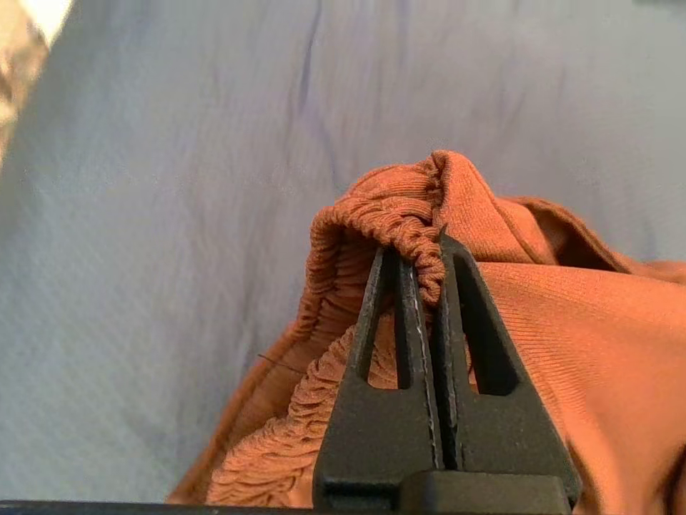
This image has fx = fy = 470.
Depth ordering question: the spot at column 682, row 144 in front of the spot at column 23, row 474 relative to the camera? True or false?
=> False.
how far the spot at column 128, row 248 from the spot at column 151, row 432
No need to be exact.
=> 119 millimeters.
Does the camera see the spot at column 179, row 93 from a shorter distance than the spot at column 151, row 432? True or false?
=> False.
Distance, the spot at column 179, row 93 to the spot at column 23, row 474? No need to be exact.
=> 262 millimeters.
Depth reading at the spot at column 162, row 111? No need to be exact.
=> 344 millimeters.
Give me the depth of the spot at column 128, row 248. No need to be exact.
=> 319 millimeters.
distance camera the spot at column 122, row 297
No need to be exact.
=> 313 millimeters.
Find the distance between the spot at column 162, row 111 and the spot at column 682, row 144. No need to be exact.
=> 570 millimeters.
